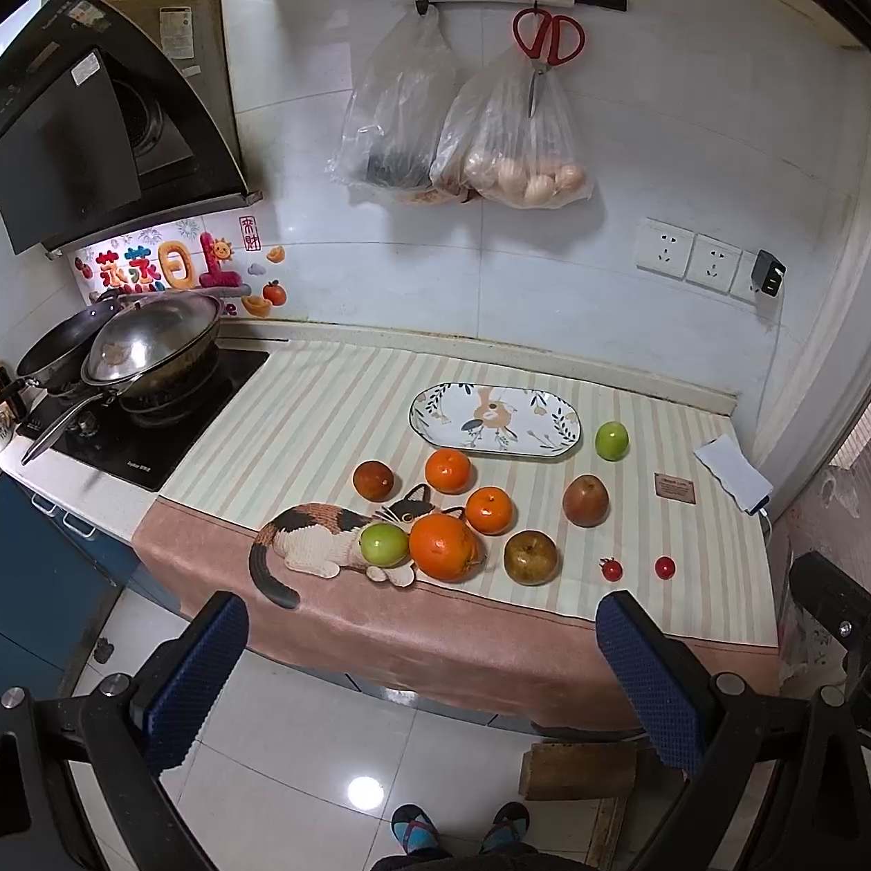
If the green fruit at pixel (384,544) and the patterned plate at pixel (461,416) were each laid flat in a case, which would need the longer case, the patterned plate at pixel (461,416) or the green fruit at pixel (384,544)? the patterned plate
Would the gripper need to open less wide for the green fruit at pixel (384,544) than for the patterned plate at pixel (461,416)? yes
